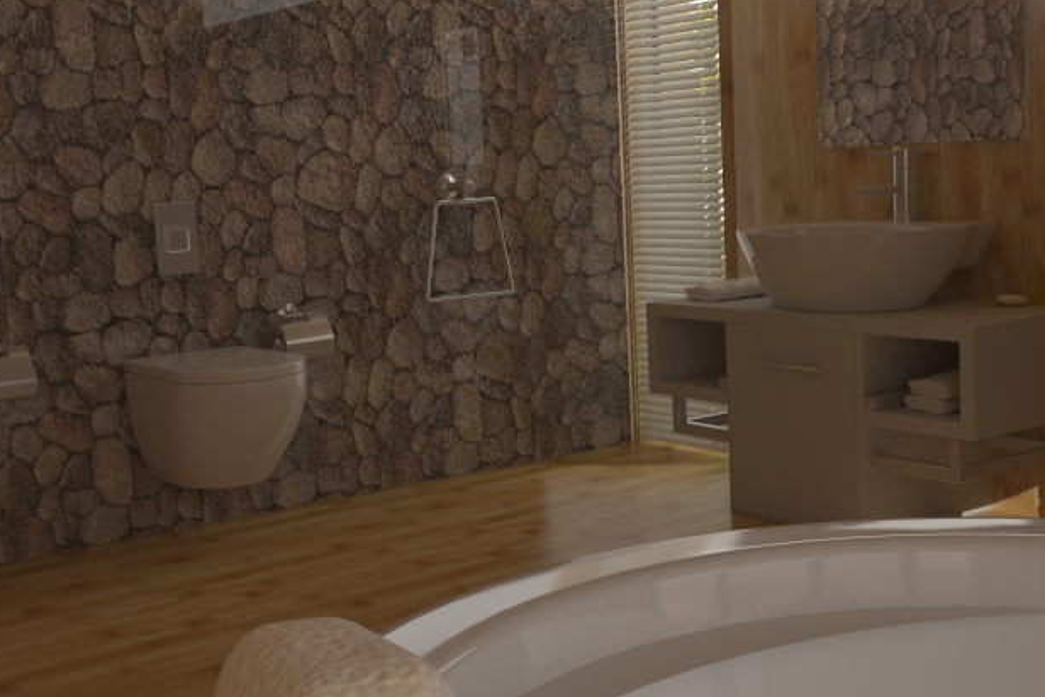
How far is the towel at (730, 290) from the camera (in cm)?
436.5
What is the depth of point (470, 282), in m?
4.605
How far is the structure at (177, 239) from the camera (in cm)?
421.5
